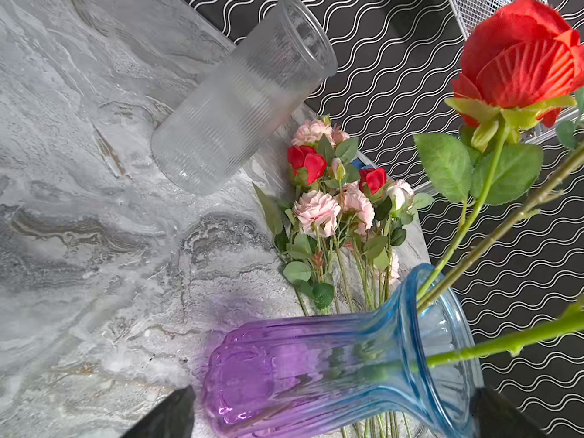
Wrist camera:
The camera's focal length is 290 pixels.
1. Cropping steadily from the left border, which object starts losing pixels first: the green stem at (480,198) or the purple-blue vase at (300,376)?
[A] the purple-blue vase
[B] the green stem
[A] the purple-blue vase
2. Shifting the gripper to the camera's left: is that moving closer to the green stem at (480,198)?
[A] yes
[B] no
[B] no
